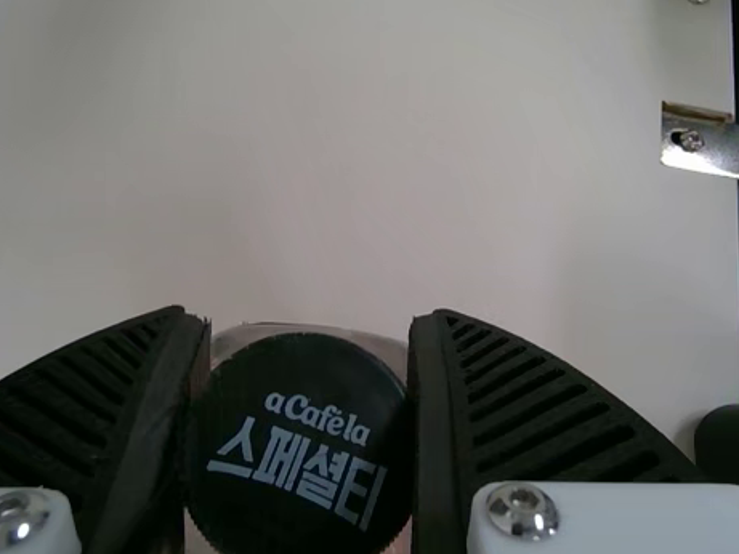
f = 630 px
[request] Estimate the camera's range to the black cap located at (303, 455).
Options: 9.9 centimetres | 15.4 centimetres
[reply] 9.9 centimetres
[request] Estimate the true distance between the spot at pixel (327, 359) and the black cap located at (303, 455). Measure in centimetres.
[reply] 1.7 centimetres
[request] What is the depth value of the spot at pixel (327, 359)?
Options: 5.6 centimetres | 10.7 centimetres
[reply] 10.7 centimetres
[request] the depth at the spot at pixel (640, 394)?
Options: 28.0 centimetres | 48.9 centimetres | 85.2 centimetres | 16.1 centimetres
[reply] 28.0 centimetres
[request] Going by depth from the camera, is the spot at pixel (733, 100) the nearer one relative to the spot at pixel (331, 409)?
Options: Yes | No
[reply] No
